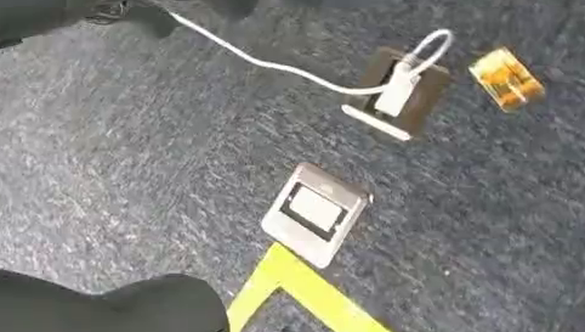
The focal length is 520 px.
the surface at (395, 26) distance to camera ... 79 centimetres.
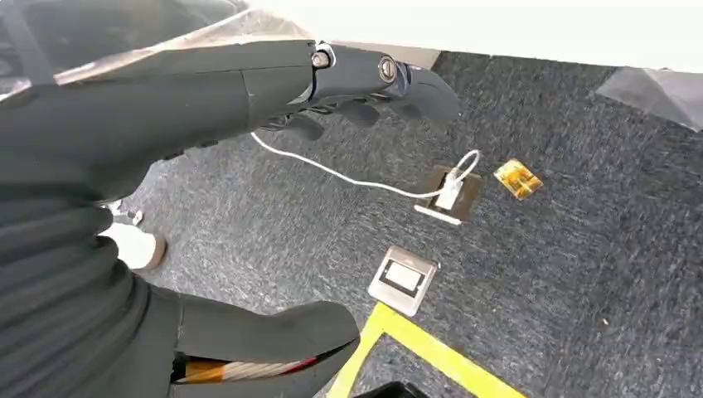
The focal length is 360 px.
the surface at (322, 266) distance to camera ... 82 centimetres.
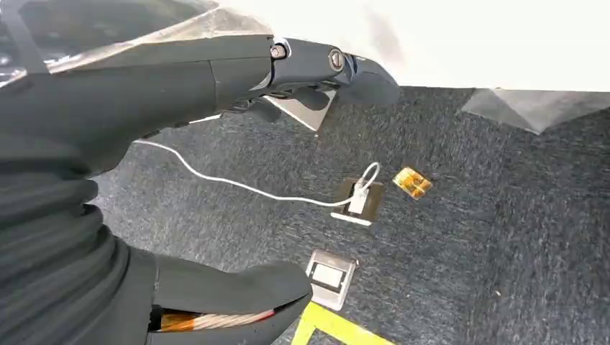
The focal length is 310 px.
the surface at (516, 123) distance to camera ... 71 centimetres.
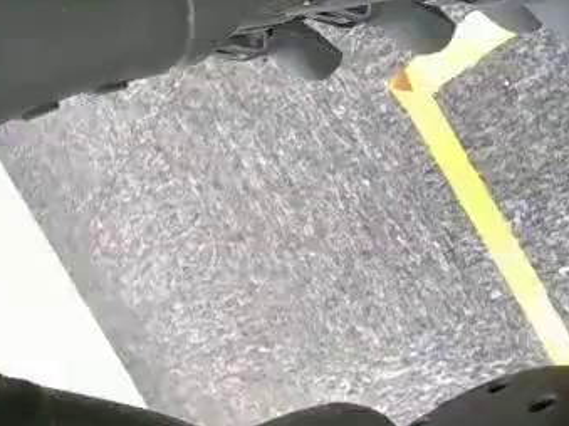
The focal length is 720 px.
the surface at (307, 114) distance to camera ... 90 centimetres.
